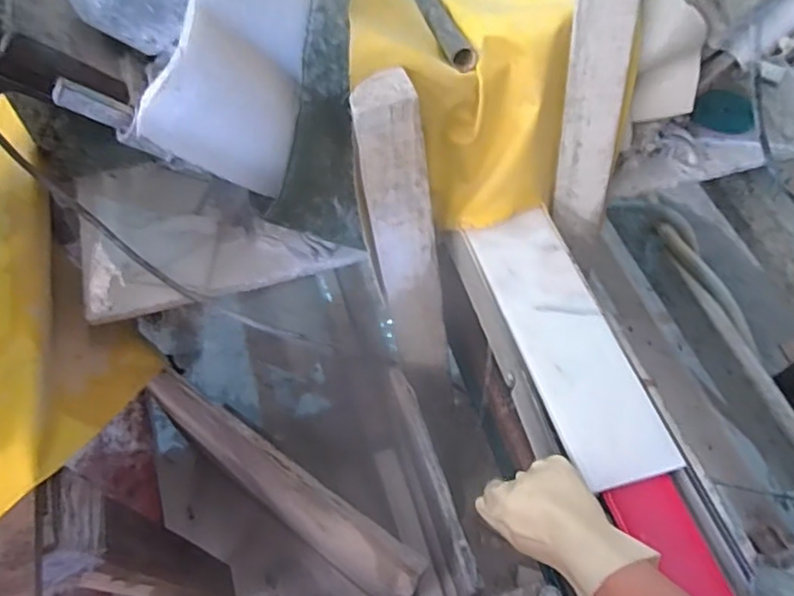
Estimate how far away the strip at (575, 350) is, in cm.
63.8
